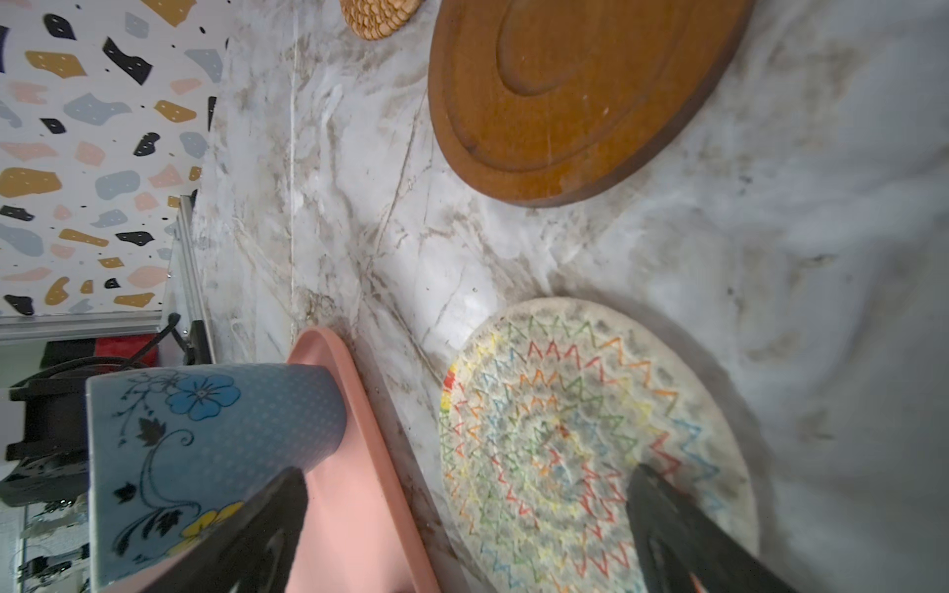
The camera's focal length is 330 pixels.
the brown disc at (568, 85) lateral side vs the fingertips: right
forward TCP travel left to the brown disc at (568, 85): 61 millimetres
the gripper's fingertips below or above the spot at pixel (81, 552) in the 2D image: above
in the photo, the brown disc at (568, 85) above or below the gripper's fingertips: above
